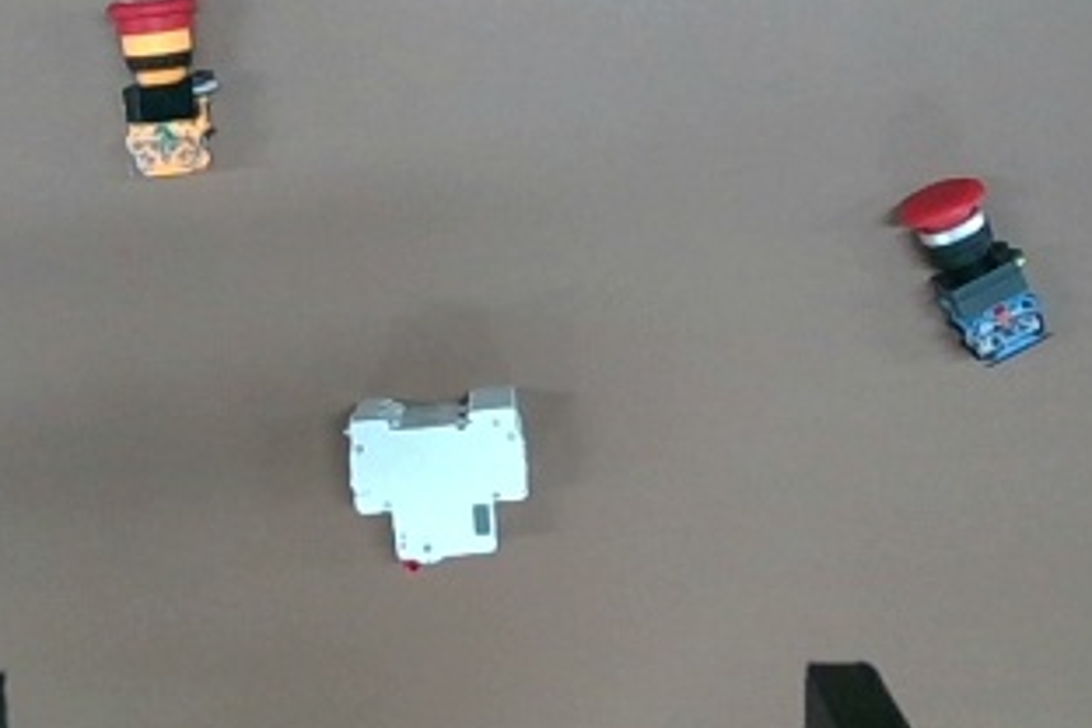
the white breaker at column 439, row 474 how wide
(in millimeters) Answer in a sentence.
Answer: The white breaker at column 439, row 474 is roughly 77 millimeters across.
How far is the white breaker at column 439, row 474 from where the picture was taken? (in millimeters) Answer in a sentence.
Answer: The range from the camera to the white breaker at column 439, row 474 is 597 millimeters.
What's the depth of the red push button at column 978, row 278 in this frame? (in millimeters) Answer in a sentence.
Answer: The range from the camera to the red push button at column 978, row 278 is 590 millimeters.
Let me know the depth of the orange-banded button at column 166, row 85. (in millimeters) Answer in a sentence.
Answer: From the look of it, the orange-banded button at column 166, row 85 is 583 millimeters from the camera.
